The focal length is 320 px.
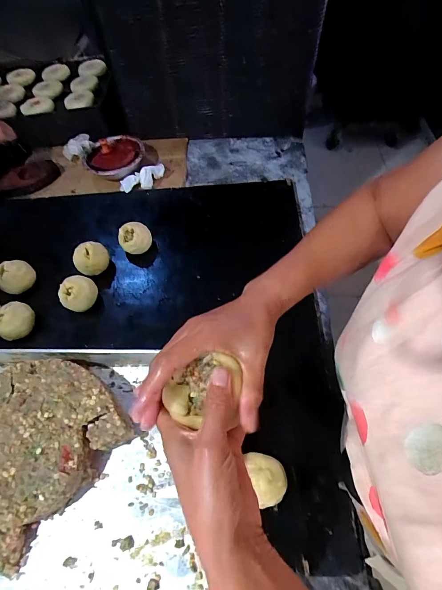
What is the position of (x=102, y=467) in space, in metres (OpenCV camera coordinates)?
(-0.201, 0.292, 0.541)

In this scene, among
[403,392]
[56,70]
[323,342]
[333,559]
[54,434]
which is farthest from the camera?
[56,70]

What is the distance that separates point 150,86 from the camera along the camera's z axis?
3.036ft

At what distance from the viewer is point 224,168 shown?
0.967m

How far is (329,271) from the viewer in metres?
0.346

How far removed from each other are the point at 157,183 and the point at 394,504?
90.1 centimetres

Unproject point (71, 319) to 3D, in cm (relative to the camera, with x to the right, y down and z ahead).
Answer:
(-32.9, 5.4, 70.3)

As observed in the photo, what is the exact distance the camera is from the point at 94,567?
0.463 meters

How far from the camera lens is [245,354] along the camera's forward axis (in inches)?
10.86

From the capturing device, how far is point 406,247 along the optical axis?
10.61 inches

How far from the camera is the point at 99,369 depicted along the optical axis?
0.635 metres

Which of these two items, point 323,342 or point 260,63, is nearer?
point 323,342

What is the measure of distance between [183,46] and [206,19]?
0.299ft

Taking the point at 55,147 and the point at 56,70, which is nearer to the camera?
the point at 55,147

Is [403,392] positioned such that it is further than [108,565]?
No

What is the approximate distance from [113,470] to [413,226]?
562mm

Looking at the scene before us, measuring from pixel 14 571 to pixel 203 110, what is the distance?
1.152 meters

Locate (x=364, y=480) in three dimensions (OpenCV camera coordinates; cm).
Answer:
(15.4, 19.9, 34.2)

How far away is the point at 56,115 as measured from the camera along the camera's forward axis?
1.018 m

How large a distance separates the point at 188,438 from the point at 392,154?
2553mm

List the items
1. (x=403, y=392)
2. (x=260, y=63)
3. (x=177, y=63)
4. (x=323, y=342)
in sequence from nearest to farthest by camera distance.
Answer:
(x=403, y=392), (x=323, y=342), (x=177, y=63), (x=260, y=63)

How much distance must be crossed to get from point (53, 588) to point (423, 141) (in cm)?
282.5

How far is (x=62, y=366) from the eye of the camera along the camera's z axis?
22.52 inches
